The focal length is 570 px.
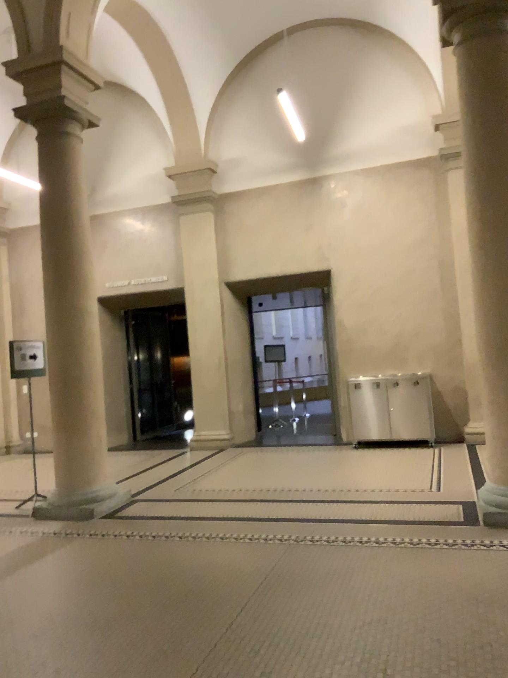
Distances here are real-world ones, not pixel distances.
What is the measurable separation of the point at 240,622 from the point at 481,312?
10.4 feet

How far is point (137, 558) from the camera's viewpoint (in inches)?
167

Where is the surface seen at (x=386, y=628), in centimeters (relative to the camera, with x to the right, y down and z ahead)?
(69, 153, 292)

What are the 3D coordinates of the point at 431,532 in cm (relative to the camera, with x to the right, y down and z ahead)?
(136, 152, 430)

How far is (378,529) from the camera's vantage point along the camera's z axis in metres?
4.43

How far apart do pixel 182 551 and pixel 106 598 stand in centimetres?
86

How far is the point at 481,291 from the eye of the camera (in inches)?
187

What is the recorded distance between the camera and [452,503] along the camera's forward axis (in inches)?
189

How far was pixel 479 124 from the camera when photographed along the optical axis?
4.63 meters

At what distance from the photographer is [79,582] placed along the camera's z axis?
385 centimetres

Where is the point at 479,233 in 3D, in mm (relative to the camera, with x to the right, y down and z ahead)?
(1865, -812, 4672)

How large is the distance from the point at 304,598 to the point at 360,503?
5.85 feet

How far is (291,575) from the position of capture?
3.68 m

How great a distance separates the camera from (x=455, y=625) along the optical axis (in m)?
2.92

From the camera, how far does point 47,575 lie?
404 cm
